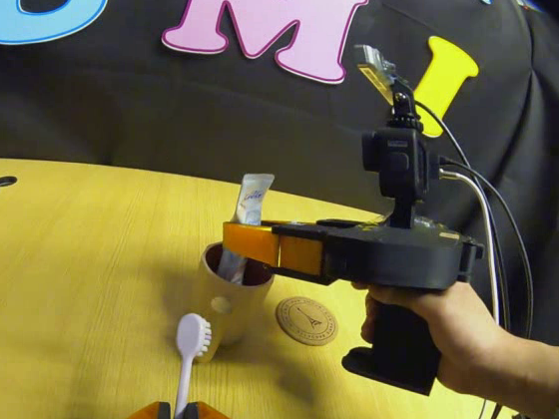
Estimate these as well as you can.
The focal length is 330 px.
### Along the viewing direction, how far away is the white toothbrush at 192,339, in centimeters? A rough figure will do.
Somewhere near 15 cm.

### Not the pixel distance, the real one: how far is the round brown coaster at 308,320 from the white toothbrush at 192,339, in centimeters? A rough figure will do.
I'd say 29 cm.

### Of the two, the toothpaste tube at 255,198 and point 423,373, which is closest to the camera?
Pretty sure it's point 423,373.

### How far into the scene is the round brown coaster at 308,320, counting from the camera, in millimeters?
Roughly 407 mm.

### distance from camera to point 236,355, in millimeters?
The depth is 312 mm.

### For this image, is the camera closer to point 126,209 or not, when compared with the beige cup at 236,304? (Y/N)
N

